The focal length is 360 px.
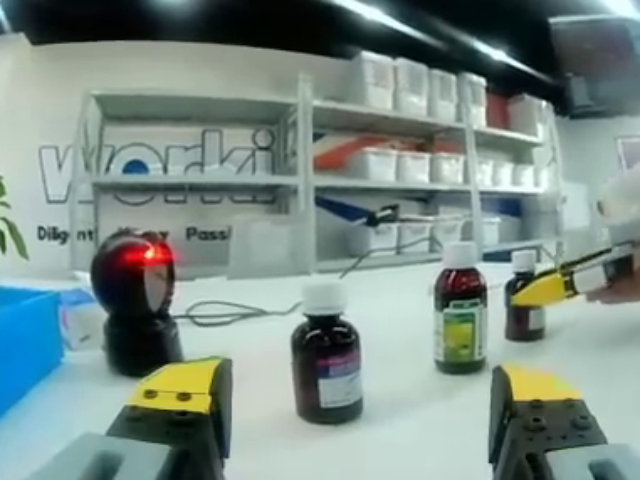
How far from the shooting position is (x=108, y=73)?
4.766 ft

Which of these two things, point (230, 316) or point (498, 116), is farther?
point (498, 116)

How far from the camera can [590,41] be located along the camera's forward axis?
714mm

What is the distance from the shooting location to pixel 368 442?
0.627 feet

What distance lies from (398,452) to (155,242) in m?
0.274

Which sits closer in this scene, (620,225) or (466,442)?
(466,442)

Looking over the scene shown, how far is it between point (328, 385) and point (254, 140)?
1.615m

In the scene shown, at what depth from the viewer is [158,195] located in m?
1.476

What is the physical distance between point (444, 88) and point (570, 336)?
1.731m

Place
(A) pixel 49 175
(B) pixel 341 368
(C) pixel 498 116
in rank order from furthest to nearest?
(C) pixel 498 116
(A) pixel 49 175
(B) pixel 341 368

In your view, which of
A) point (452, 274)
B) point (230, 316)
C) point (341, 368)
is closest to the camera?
point (341, 368)

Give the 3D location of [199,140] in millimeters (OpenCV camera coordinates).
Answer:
(-585, -469, 1591)

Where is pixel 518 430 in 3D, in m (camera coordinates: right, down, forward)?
(0.044, 0.045, 0.064)

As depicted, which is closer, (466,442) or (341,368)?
(466,442)

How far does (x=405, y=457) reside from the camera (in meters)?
0.169

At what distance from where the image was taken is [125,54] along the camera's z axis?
1482 mm

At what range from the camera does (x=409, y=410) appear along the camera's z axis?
0.747 ft

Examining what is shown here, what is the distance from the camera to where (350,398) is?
21.6 centimetres

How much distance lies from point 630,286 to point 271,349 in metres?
0.413

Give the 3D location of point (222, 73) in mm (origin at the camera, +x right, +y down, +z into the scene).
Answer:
(-523, -860, 1666)

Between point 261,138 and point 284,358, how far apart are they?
148.9 cm

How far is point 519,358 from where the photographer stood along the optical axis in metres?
0.289

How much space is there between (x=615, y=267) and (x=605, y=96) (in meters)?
0.790
